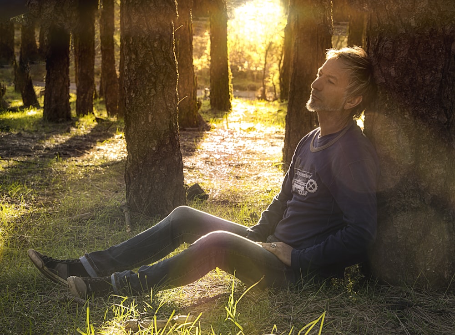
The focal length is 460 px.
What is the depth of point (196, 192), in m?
6.027
